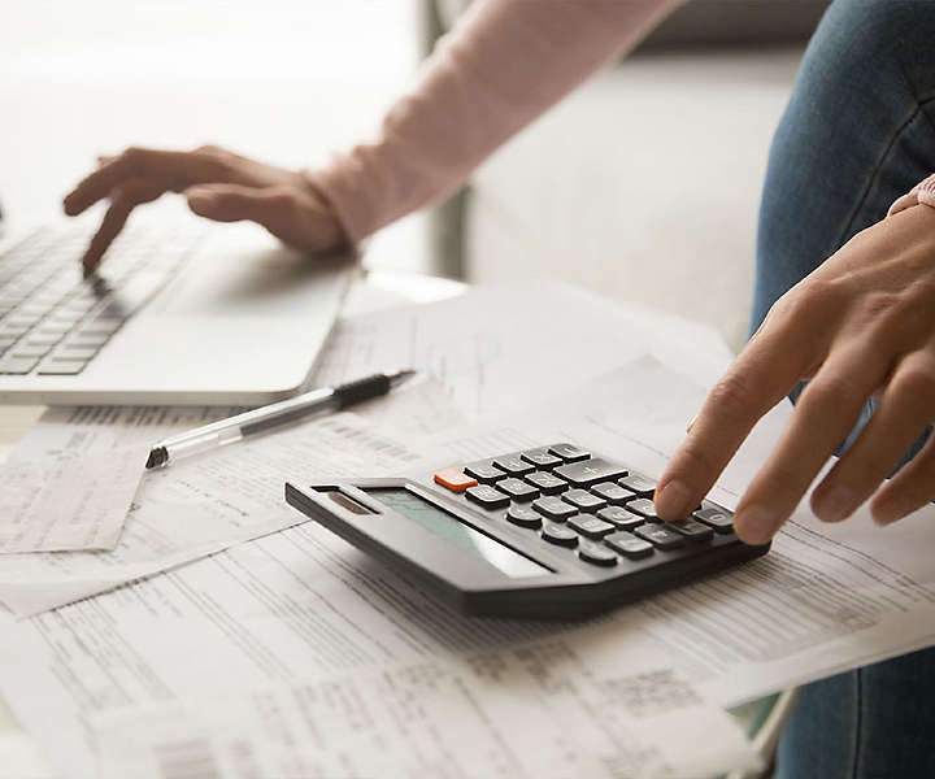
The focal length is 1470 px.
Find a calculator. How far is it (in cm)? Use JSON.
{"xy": [527, 532], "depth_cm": 54.0}
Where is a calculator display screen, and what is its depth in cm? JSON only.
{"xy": [457, 532], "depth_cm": 53.9}
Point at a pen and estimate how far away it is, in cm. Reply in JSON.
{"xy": [272, 417], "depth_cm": 67.8}
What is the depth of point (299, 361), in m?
0.73
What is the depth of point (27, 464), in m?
0.64
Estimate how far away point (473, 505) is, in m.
0.56
